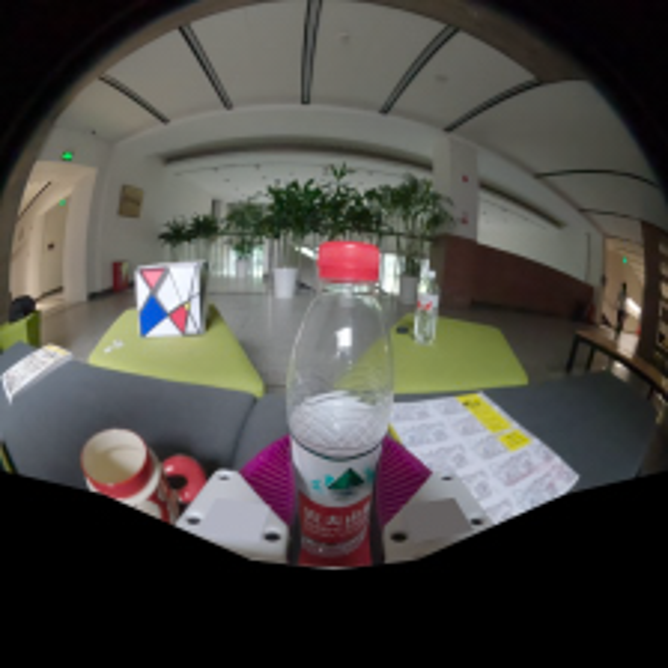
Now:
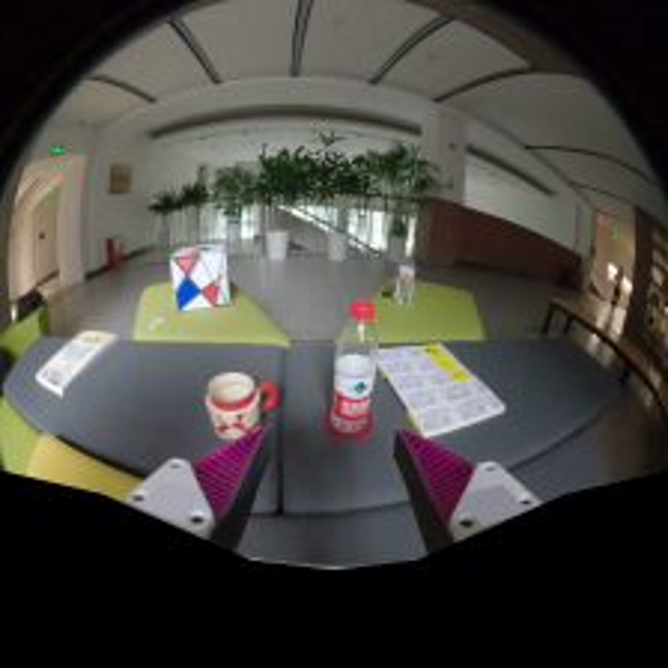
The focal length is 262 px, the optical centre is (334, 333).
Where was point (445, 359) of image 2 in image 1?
[492, 415]
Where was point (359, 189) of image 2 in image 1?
[371, 226]
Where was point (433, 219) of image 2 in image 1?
[447, 257]
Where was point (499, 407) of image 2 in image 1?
[571, 478]
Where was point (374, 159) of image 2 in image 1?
[386, 193]
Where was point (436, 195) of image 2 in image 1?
[450, 231]
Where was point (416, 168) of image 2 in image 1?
[428, 202]
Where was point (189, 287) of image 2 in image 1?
[155, 308]
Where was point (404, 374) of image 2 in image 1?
[435, 446]
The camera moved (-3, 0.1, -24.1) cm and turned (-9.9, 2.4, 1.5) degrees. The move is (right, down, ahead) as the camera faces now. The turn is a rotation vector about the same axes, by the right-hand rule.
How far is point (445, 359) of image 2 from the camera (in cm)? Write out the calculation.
In image 1: (492, 415)
Lens distortion: too large to triangulate
Depth ≈ 66.4 cm
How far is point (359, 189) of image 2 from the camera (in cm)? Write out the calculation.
In image 1: (371, 226)
Lens distortion: too large to triangulate
Depth ≈ 333.2 cm
